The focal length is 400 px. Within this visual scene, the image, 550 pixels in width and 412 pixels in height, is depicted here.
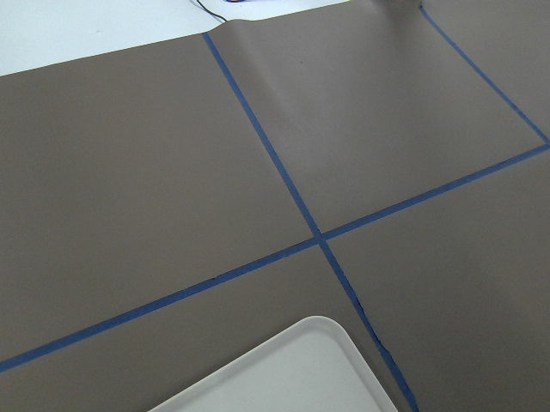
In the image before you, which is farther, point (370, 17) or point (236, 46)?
point (370, 17)

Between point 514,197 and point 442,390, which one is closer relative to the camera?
point 442,390

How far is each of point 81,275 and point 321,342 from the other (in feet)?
0.88

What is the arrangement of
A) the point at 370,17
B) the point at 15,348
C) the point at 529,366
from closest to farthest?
1. the point at 15,348
2. the point at 529,366
3. the point at 370,17

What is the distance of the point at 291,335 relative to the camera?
415 millimetres

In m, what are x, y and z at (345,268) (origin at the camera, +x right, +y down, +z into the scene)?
(0.081, 0.070, 0.466)

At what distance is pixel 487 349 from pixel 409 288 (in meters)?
0.10

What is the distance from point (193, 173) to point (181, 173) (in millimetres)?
15

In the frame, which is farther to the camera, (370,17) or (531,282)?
(370,17)

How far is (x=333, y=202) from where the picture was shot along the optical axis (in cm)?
50.8

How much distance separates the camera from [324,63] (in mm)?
635

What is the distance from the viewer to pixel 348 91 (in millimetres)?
610

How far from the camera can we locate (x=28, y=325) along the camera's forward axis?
1.316 feet

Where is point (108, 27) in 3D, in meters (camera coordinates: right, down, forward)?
(-0.327, -0.357, 0.783)

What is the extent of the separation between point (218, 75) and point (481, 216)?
420 mm

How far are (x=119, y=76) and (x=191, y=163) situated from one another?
7.40 inches

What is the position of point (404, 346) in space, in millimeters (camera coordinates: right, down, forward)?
(138, 148, 427)

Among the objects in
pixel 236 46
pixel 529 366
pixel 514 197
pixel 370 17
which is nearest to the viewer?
pixel 529 366

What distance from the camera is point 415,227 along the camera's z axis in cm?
50.2

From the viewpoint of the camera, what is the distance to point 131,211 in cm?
47.5

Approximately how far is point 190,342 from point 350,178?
283 millimetres

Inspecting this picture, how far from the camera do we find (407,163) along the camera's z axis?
55.2 centimetres

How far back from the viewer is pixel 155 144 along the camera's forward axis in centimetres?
52.6
